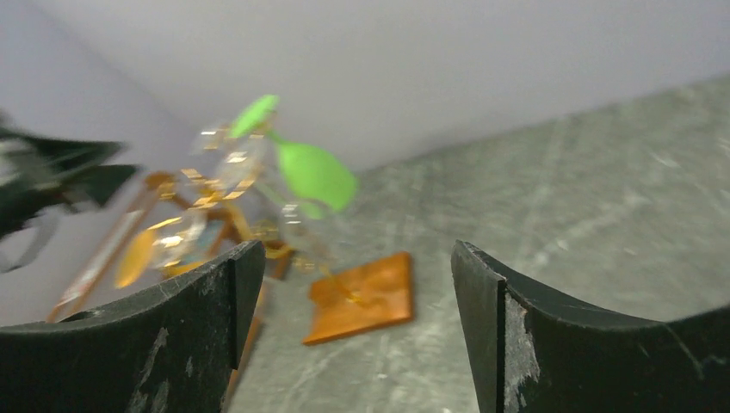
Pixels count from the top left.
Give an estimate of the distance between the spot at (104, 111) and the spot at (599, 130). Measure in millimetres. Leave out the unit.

952

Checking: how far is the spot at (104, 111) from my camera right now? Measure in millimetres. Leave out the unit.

788

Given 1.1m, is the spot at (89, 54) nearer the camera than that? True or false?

true

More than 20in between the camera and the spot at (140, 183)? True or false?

true

